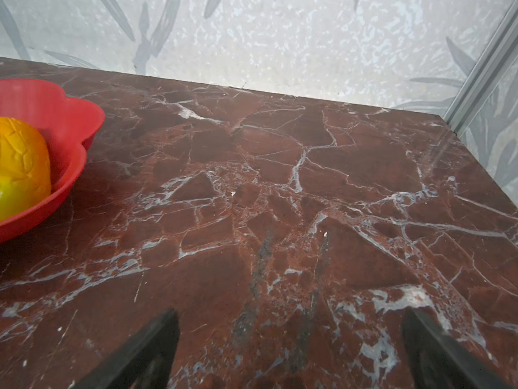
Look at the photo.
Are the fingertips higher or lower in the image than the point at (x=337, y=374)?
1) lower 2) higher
2
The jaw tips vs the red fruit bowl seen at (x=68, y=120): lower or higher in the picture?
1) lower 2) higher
1
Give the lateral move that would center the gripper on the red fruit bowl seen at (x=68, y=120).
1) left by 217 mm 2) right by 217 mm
1
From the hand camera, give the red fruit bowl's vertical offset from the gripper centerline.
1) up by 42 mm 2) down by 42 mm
1
